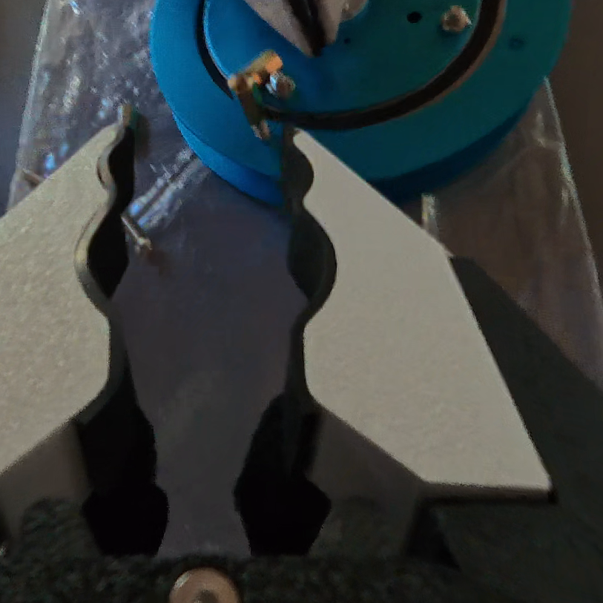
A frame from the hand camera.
Q: Please report the distance between the lens and the motion-blurred brass standoff at (253, 81). Give it in millimetres.
A: Approximately 158 millimetres.
Q: distance the point at (147, 552) and the motion-blurred brass standoff at (253, 81)
Give it in millimetres.
A: Somewhere around 126 millimetres.
Q: For this photo, is the point at (249, 181) or the point at (417, 420) closer to the camera?
A: Going with the point at (417, 420).
Q: Which object lies further away from the lens, the point at (147, 552) or the point at (351, 442)?
A: The point at (147, 552), it's more distant.
Q: Of the point at (81, 90) and the point at (490, 64), which sits deeper in the scene?
A: The more distant is the point at (81, 90).
Q: i need the depth for the point at (360, 424)
Give it in millimetres.
A: Roughly 74 millimetres from the viewpoint.
